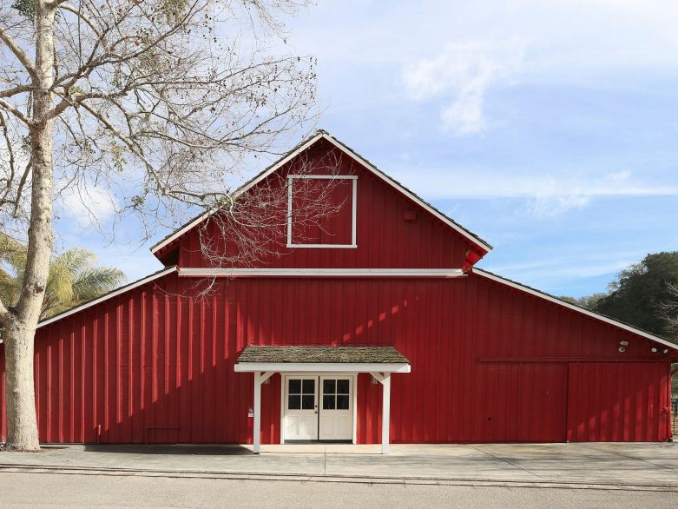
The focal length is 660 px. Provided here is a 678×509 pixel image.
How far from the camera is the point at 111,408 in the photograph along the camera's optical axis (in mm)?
16694

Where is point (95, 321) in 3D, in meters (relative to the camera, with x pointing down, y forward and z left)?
(1.71, 16.71, 6.18)

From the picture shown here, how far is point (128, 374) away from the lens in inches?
658

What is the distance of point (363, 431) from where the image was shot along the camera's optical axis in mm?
16945

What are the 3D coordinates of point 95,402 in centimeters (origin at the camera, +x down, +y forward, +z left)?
(375, 1665, 616)

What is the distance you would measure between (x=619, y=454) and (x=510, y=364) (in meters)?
3.28

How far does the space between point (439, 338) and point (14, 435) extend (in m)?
10.4

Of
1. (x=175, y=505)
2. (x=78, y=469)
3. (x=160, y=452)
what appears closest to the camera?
(x=175, y=505)

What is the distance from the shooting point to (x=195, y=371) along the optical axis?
55.1 ft

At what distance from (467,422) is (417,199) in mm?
5922

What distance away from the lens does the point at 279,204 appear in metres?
16.9

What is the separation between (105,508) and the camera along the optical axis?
33.3ft

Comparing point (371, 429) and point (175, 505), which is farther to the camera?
point (371, 429)

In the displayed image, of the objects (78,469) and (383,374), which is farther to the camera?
(383,374)

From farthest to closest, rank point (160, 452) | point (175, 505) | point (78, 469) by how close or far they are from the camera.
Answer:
point (160, 452) → point (78, 469) → point (175, 505)

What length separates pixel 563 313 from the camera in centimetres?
1754

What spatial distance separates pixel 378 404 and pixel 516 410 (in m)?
3.63

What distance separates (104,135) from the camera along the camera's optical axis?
14.5 metres

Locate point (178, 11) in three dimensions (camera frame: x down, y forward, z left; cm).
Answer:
(-493, 1339, 326)

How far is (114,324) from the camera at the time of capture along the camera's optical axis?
16742mm

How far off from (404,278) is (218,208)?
5244 mm

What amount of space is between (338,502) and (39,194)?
31.2 ft

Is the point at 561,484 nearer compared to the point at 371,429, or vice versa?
the point at 561,484
